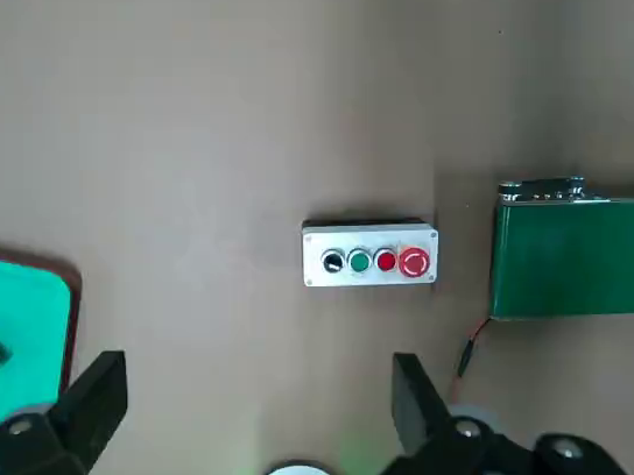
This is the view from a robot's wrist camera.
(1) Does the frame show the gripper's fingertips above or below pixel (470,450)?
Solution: above
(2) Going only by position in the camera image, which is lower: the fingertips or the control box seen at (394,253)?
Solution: the fingertips
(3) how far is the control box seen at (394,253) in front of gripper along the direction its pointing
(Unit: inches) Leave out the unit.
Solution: 16.1
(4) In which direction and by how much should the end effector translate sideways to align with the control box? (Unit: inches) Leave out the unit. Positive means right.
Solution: +5.4
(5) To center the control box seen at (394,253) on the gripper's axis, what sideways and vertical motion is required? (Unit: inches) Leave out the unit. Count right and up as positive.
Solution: (+5.4, -2.0)
